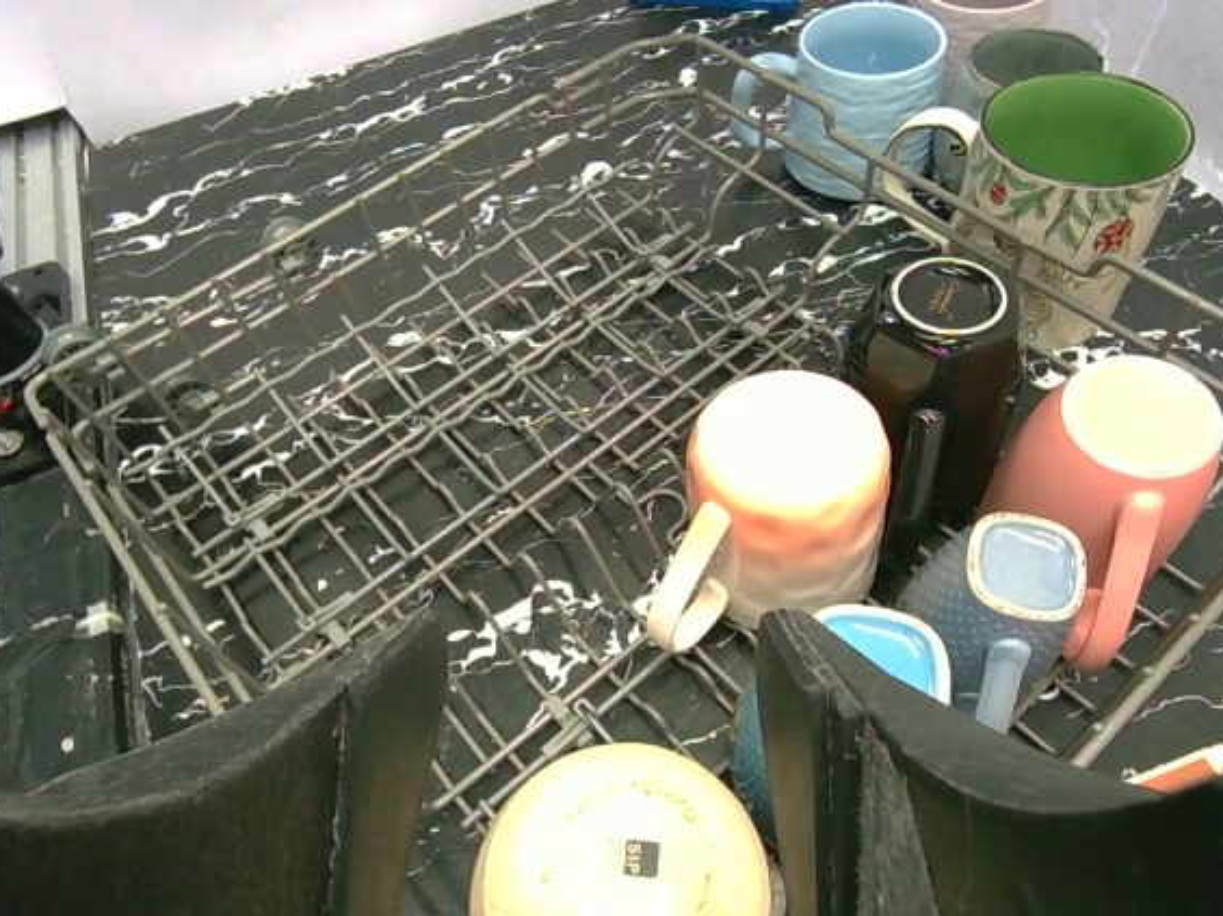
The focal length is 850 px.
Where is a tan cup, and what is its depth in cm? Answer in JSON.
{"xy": [788, 460], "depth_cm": 33.5}
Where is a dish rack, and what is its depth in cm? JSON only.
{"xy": [434, 401], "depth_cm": 50.7}
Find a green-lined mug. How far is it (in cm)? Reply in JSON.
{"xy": [1076, 152], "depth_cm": 45.9}
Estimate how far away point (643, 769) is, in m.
0.277
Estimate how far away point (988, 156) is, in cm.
42.8
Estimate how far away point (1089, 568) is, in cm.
33.9
